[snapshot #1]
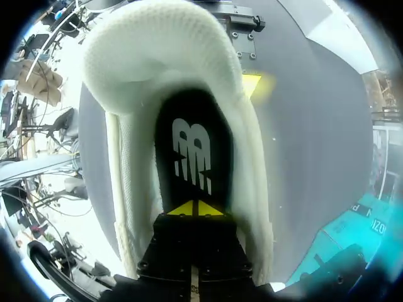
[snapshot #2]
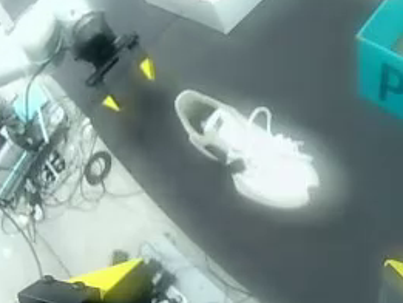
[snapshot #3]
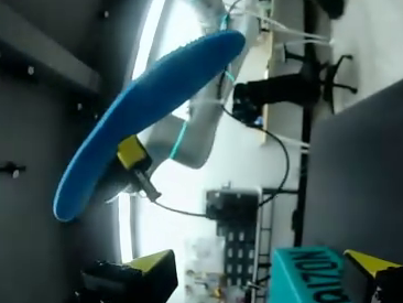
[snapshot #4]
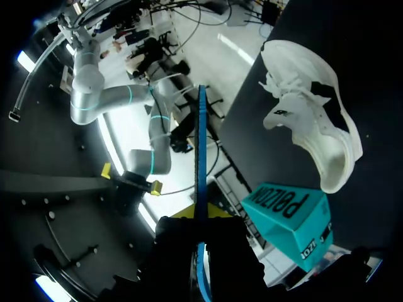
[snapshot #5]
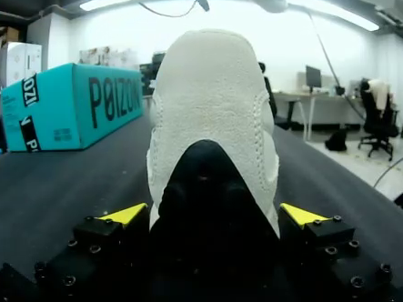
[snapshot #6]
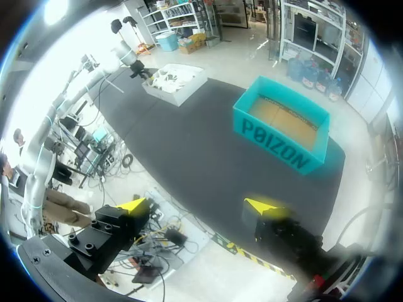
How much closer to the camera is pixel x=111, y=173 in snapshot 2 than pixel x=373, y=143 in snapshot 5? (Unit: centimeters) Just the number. 32.6
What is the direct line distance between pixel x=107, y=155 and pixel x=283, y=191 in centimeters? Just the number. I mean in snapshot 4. 342.2
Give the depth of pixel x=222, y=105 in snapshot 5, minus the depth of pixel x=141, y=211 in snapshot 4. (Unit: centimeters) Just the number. -243.6
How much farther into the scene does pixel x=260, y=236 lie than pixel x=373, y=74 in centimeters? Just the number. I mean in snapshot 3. 127.0
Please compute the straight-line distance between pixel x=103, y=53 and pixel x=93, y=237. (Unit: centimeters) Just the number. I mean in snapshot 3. 265.6
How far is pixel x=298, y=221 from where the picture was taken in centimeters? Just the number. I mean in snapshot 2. 51.4
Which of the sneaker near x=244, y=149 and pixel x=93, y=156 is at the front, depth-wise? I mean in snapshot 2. sneaker near x=244, y=149
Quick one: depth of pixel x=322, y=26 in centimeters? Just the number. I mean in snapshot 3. 259.7
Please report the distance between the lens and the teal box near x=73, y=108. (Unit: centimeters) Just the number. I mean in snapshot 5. 27.5
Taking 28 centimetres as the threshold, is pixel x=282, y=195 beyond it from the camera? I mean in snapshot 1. nope
